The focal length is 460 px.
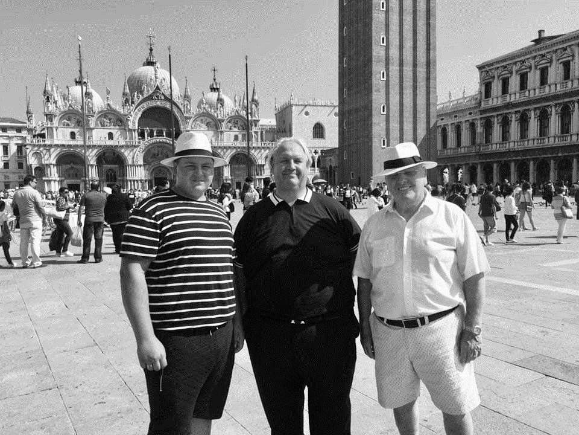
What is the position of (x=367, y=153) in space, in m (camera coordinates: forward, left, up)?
(37.16, -6.26, 5.10)

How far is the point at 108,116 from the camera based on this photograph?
56.8 meters

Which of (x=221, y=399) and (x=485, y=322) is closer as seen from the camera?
(x=221, y=399)

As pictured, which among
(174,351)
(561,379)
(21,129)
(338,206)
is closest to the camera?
(174,351)

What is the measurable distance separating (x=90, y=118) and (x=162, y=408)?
200ft

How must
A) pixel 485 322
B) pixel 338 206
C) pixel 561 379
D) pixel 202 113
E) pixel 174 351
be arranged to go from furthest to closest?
pixel 202 113 → pixel 485 322 → pixel 561 379 → pixel 338 206 → pixel 174 351

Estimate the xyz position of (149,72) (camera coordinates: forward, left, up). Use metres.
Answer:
(64.62, 19.55, 20.23)

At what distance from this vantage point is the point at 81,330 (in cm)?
490

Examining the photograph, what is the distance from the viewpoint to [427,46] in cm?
3778

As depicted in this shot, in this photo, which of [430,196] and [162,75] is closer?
[430,196]

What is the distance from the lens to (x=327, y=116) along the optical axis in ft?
209

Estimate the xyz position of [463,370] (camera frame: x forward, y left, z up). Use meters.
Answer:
(2.21, -0.83, -0.73)

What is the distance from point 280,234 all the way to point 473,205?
2571 centimetres

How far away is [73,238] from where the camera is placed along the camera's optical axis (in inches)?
361

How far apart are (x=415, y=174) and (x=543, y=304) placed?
13.7ft

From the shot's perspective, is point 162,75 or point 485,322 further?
point 162,75

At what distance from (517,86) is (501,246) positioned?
3117cm

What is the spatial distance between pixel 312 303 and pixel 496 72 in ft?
137

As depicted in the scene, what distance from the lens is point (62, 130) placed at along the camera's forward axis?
5484 cm

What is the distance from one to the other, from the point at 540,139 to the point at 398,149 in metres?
37.3

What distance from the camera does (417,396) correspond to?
7.54 ft

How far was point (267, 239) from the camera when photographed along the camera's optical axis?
2.32 metres

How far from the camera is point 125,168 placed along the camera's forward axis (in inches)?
2199
